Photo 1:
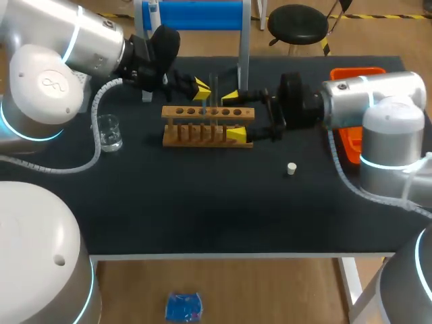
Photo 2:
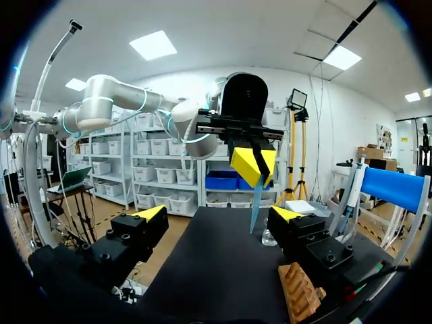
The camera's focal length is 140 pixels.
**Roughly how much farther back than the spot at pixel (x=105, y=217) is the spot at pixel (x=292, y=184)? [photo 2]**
0.64 m, approximately.

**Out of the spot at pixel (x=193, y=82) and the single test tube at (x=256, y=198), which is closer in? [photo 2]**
The single test tube at (x=256, y=198) is closest.

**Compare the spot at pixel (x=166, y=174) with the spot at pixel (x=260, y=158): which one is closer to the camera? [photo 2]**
The spot at pixel (x=260, y=158) sits closer.

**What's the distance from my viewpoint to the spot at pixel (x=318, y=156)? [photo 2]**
It's 2.15 m away.

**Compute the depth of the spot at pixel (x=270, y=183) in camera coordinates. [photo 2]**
Maybe 1.88 m.

